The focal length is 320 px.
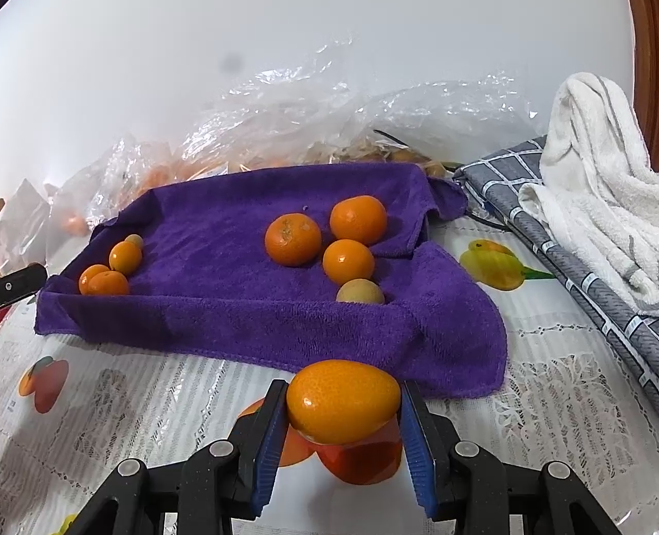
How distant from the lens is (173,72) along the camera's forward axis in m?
0.381

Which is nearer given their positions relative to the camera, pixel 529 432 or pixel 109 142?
pixel 529 432

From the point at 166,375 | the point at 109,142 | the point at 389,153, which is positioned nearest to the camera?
the point at 166,375

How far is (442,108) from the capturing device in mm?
271

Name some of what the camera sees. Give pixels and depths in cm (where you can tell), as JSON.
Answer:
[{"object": "oval orange kumquat", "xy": [343, 408], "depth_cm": 9.6}, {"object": "white towel", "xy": [635, 226]}, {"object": "grey checked cloth", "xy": [646, 329]}]

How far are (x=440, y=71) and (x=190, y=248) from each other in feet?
1.163

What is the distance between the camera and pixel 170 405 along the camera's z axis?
15.2 centimetres

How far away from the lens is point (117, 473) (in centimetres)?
5.5

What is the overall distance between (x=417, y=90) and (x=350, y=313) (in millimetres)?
251

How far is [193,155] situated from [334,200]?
0.203m

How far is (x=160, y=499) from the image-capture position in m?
0.056

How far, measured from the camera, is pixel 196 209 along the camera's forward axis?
1.140ft

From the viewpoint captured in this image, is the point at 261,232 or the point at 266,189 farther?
the point at 266,189

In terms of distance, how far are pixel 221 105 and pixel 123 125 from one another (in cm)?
22.0

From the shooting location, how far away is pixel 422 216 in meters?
0.211

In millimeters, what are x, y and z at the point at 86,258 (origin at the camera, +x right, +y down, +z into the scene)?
(-253, -19, 260)

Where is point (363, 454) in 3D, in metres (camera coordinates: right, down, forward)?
(0.014, 0.081, 0.120)

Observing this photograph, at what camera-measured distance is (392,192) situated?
0.290 m
